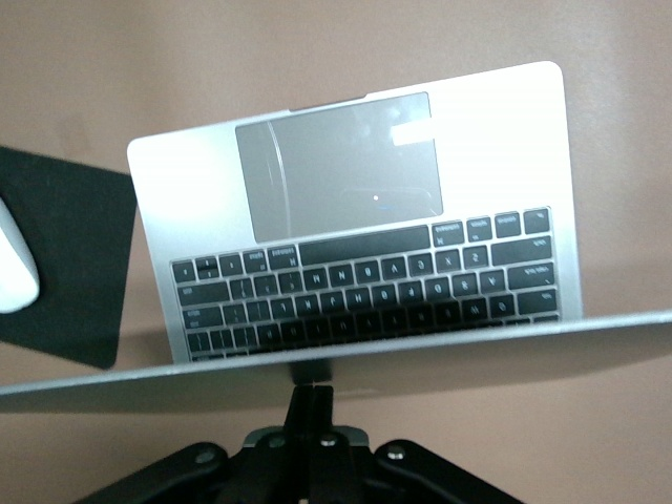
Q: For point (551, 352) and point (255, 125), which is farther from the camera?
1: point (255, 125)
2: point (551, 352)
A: 1
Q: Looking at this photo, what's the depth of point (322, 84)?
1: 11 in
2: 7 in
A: 1
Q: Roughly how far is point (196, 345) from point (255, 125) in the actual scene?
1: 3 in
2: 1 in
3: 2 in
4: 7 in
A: 4
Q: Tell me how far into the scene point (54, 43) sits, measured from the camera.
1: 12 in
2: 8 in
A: 1
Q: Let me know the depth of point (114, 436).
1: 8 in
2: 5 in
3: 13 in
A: 3
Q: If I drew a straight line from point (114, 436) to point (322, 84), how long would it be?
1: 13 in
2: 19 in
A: 1
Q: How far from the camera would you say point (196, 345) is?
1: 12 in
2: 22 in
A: 1
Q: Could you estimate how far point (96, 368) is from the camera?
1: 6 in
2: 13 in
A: 2
